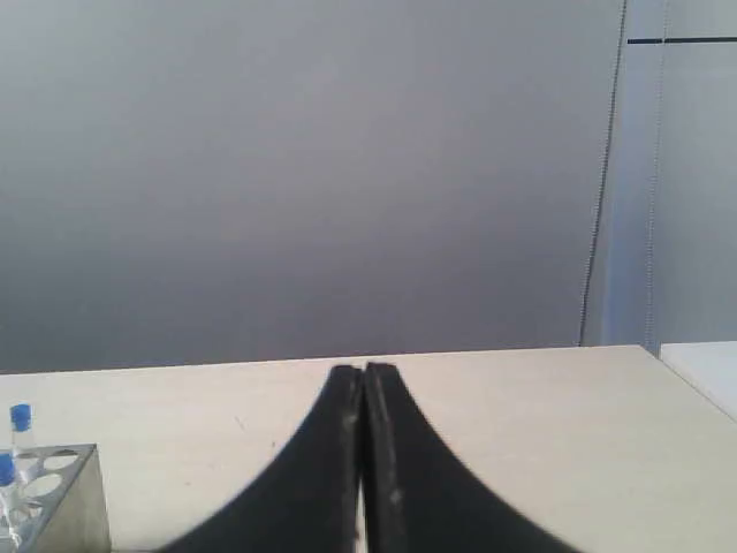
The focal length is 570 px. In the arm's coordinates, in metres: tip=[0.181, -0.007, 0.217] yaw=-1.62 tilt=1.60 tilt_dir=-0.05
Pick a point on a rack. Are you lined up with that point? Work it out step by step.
Rack: pixel (63, 501)
Spot straight below the gripper: below the image
Error right in the image ≈ -0.190 m
Error up in the image ≈ 0.182 m
Image right, in the arm's axes = (cos(yaw), sin(yaw)) = (cos(-1.62), sin(-1.62)) = (-0.049, -0.999)
Image up, in the arm's axes = (-sin(yaw), cos(yaw)) = (0.999, -0.049)
Move = error right × image right + error up × image up = -0.190 × (-0.049, -0.999) + 0.182 × (0.999, -0.049) = (0.191, 0.181) m
New position = tip + move = (0.181, -0.007) + (0.191, 0.181) = (0.372, 0.174) m
Length of the move = √(0.191² + 0.181²) = 0.263 m
Lined up (within 0.02 m)? 0.263 ≥ 0.02, so no
